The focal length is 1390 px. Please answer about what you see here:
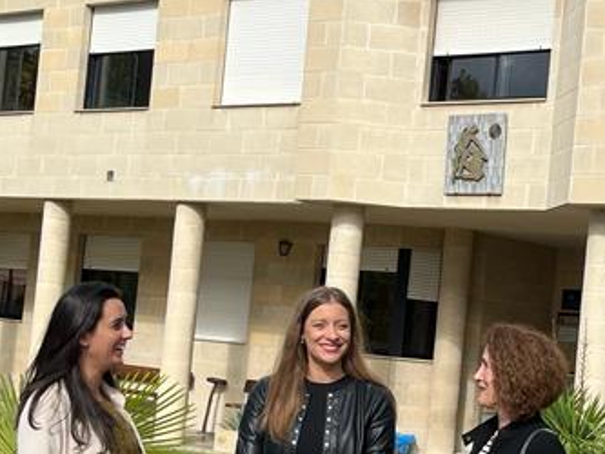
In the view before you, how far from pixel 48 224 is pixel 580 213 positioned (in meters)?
9.71

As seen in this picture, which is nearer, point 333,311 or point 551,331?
point 333,311

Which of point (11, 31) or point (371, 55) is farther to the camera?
point (11, 31)

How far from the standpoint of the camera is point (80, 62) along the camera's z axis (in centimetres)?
2254

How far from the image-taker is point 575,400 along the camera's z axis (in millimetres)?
9633

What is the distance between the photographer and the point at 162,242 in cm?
2424

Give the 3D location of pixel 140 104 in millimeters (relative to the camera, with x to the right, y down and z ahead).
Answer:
(-2421, -1846, 21734)

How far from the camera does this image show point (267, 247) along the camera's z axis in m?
22.9

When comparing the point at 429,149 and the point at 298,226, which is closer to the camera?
the point at 429,149

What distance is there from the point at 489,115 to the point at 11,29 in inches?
397

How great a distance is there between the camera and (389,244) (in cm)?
2160

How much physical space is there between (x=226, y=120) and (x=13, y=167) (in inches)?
186

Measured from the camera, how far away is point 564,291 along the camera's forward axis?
22.1 metres

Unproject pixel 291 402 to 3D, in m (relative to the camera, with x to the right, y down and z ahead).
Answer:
(-0.03, 0.57, 4.57)

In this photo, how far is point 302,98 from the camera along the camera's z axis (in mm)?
18614

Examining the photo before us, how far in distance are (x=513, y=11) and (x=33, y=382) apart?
13.9m

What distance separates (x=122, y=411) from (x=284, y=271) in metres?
18.1

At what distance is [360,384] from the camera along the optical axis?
4.62 m

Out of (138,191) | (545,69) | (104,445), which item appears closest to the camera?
(104,445)

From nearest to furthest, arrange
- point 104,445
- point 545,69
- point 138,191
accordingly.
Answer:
point 104,445, point 545,69, point 138,191

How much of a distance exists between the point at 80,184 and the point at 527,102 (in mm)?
8240

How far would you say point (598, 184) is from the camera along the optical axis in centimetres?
1522

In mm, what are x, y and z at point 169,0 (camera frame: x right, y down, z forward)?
(-1939, -3356, 21382)
